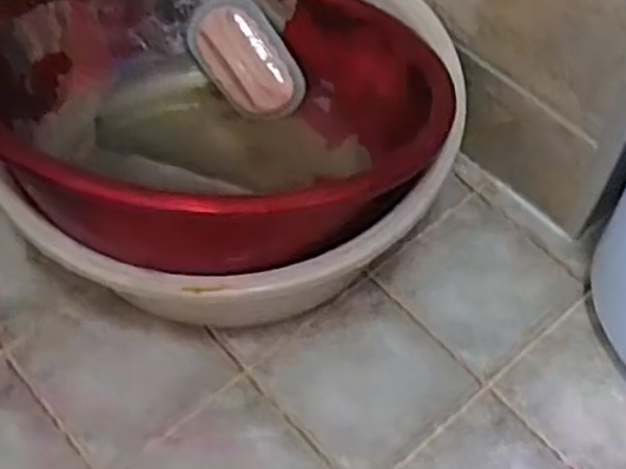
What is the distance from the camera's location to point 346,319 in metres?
0.763

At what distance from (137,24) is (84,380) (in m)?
0.335

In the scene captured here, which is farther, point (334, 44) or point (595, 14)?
point (334, 44)

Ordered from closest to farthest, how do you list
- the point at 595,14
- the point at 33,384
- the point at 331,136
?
the point at 595,14 < the point at 33,384 < the point at 331,136

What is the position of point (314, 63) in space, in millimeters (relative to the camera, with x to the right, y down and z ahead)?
(2, -173, 863)

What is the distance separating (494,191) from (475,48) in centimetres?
15.6

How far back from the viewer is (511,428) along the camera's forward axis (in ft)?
2.363

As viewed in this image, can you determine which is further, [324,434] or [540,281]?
[540,281]

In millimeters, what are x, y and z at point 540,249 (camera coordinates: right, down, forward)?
(220, 14, 812)

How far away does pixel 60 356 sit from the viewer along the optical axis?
747 millimetres

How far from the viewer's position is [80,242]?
641 millimetres

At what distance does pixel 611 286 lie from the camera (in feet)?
2.463

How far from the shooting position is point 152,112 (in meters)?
0.825

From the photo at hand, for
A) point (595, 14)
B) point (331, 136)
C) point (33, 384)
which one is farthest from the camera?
point (331, 136)

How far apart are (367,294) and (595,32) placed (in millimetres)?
298

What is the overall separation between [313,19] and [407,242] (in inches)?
9.44

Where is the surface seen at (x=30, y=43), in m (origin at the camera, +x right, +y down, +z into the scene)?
(-0.222, -0.150, 0.680)

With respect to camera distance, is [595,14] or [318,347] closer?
[595,14]

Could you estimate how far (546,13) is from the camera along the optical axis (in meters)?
0.689

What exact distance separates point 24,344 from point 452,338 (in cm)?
37.9

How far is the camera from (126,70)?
815mm

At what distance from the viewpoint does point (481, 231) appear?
2.710 feet

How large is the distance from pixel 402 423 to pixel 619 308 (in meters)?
0.221
